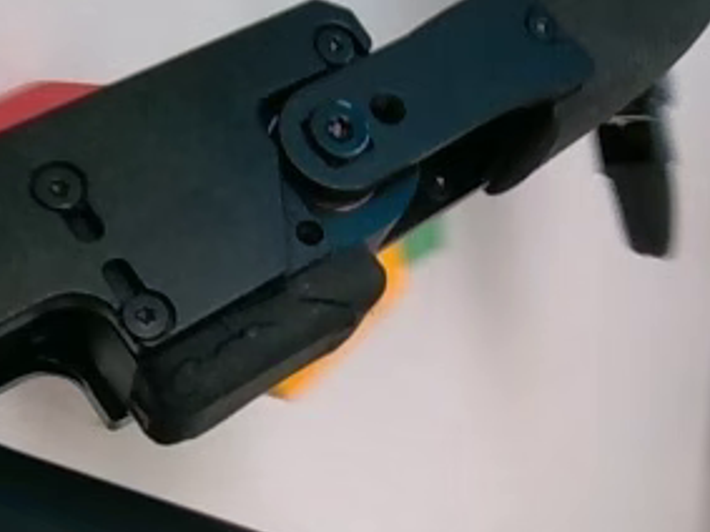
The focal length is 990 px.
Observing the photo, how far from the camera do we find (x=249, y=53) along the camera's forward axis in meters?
0.09

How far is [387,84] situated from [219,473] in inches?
9.41

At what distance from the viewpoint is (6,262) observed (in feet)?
0.25

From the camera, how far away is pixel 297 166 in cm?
8.6

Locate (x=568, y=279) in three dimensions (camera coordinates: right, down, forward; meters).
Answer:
(0.109, 0.007, 0.497)

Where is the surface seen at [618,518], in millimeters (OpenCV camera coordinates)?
(173, 165, 621)

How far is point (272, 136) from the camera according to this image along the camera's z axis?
0.288 feet

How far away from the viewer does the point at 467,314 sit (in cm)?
42.5

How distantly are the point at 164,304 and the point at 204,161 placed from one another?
1.2 cm

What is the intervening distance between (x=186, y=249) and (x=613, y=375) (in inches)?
20.39

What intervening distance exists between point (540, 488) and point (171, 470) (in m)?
0.28

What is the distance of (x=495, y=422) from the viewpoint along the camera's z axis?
0.46 m

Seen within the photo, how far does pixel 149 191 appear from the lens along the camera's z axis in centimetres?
8.1

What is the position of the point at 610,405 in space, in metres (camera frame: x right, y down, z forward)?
(0.154, 0.083, 0.576)

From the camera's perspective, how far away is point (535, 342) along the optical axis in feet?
1.57

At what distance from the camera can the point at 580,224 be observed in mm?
500
